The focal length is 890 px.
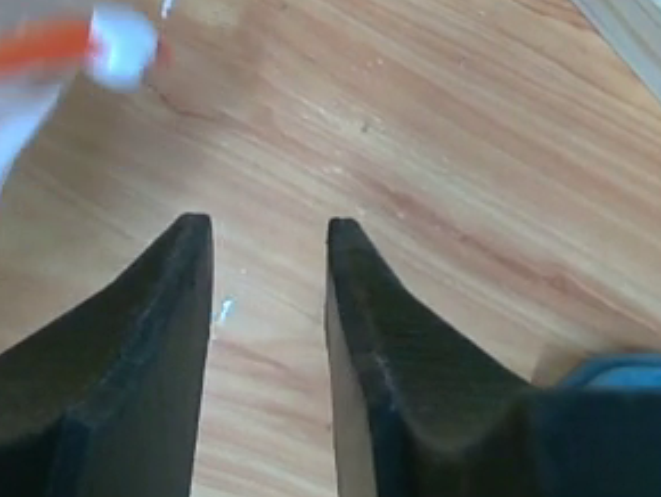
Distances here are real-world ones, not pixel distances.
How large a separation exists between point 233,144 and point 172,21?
0.060 m

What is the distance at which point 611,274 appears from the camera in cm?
45.1

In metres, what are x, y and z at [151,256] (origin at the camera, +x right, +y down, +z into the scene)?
(-0.025, 0.001, 0.124)

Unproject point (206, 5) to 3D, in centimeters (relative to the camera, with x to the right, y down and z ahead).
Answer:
(-5.5, -10.7, 38.1)

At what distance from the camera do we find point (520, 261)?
435 millimetres

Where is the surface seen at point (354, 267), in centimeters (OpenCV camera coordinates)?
(0.3, 0.2, 12.1)

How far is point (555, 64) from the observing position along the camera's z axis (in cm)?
43.3

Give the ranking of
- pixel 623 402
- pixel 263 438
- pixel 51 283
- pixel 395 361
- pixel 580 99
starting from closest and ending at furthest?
pixel 623 402 < pixel 395 361 < pixel 51 283 < pixel 263 438 < pixel 580 99

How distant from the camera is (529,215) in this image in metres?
0.435

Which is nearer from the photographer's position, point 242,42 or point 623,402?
point 623,402

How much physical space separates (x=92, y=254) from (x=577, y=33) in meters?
0.256

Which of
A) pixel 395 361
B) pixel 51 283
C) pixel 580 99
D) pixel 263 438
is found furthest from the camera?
pixel 580 99

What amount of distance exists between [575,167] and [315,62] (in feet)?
0.465

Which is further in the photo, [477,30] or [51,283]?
[477,30]

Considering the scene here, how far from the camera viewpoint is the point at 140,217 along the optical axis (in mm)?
381

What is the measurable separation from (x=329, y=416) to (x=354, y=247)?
11.59 inches

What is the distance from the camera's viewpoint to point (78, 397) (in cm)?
7.7

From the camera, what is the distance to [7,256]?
1.201ft

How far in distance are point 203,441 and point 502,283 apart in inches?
6.16

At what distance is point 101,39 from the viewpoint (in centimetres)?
20.1

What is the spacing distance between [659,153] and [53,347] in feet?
1.365

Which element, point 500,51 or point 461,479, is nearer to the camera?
point 461,479

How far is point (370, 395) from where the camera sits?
0.267 ft
